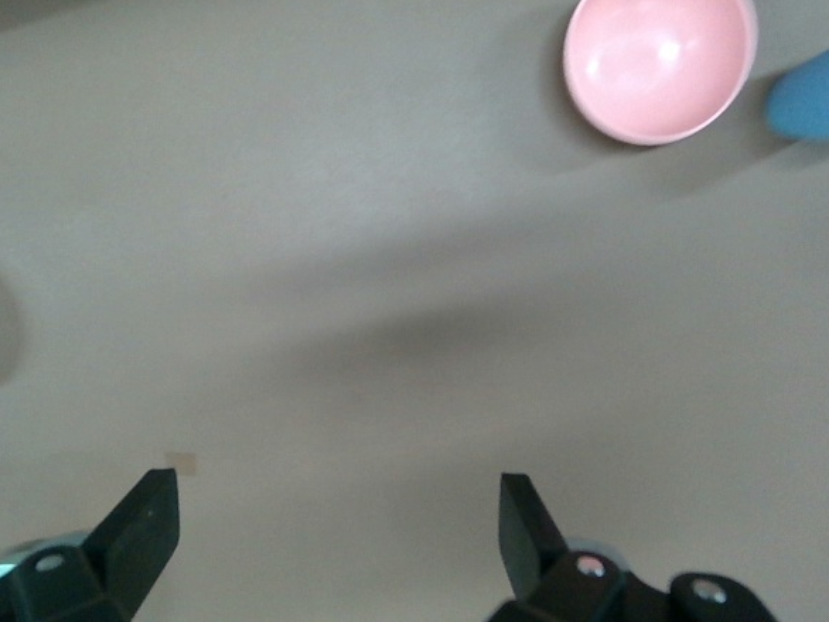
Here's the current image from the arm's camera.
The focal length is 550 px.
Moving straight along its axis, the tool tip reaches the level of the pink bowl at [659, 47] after 0.296 metres.
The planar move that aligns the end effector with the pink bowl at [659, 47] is 0.238 metres right and 0.217 metres up.
